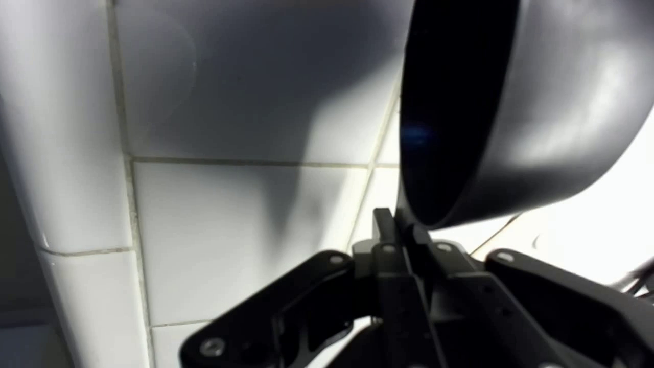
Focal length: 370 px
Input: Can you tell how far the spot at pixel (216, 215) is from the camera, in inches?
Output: It's about 6.8 in away.
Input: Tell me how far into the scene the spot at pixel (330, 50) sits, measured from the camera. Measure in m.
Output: 0.140 m or so.
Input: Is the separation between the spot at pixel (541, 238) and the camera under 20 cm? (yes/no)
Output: no
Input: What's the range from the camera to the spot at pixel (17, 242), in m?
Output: Close to 1.207 m.
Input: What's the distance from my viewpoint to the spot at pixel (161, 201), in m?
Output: About 0.160 m from the camera.
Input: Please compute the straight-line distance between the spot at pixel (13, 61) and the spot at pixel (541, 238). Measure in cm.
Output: Roughly 30.4 cm.
